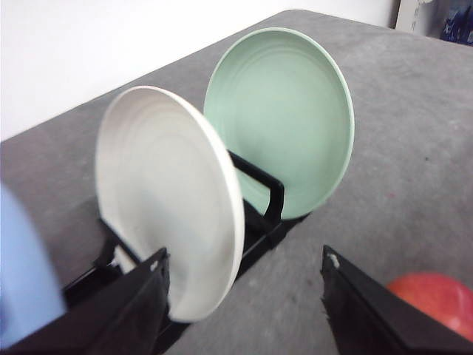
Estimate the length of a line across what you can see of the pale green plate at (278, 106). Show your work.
Physical size ≈ 19.0 cm
Edge pixels: (233, 45), (340, 179)
Size in the image = √((340 − 233)² + (179 − 45)²) = 171 px
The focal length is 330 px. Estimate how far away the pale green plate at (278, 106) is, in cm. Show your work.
Distance = focal length × physical size ÷ size in the image = 330 × 19.0 ÷ 171 = 36.7 cm
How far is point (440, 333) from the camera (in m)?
0.07
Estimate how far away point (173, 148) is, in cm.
30.4
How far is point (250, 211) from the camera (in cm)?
39.1
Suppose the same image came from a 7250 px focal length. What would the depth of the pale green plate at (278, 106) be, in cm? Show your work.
Distance = focal length × physical size ÷ size in the image = 7250 × 19.0 ÷ 171 = 805.6 cm
